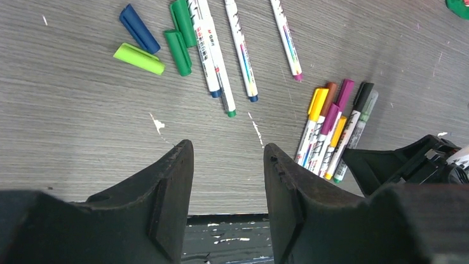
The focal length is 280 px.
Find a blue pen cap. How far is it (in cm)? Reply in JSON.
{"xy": [131, 21], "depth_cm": 21.7}
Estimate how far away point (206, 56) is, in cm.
25.2
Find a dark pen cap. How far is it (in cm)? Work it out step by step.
Location: (367, 86)
Edge pixels: (357, 110), (368, 82)
Apparent span = sqrt((368 - 357)^2 + (110 - 82)^2) = 30 px
Actual span: about 3.9 cm
Distance from the camera = focal length * actual span / apparent span = 280 * 3.9 / 30 = 36.4 cm
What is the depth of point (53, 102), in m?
0.22
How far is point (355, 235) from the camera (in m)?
0.04
